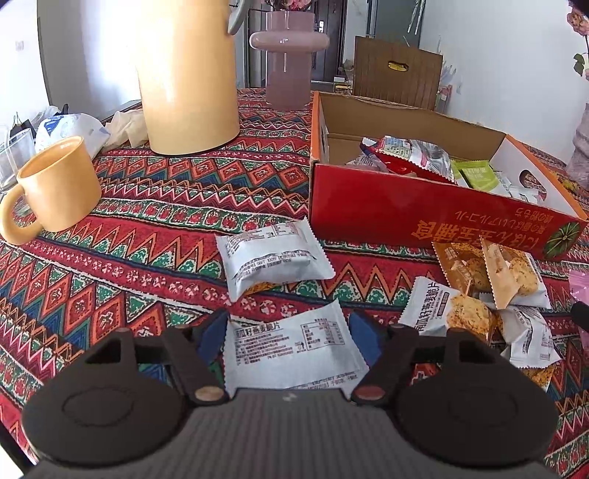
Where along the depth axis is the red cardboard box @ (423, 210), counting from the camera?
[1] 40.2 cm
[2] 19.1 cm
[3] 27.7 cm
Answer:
2
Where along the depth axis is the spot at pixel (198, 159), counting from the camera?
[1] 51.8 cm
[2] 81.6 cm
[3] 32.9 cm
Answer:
3
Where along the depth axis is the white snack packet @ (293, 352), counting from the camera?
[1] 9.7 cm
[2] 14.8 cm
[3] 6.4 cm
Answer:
2
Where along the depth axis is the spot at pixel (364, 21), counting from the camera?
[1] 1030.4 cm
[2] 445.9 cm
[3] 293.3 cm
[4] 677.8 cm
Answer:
3
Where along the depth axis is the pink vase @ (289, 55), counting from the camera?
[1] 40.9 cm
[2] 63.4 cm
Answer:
1
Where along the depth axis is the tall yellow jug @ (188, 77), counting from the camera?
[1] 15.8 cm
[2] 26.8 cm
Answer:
2
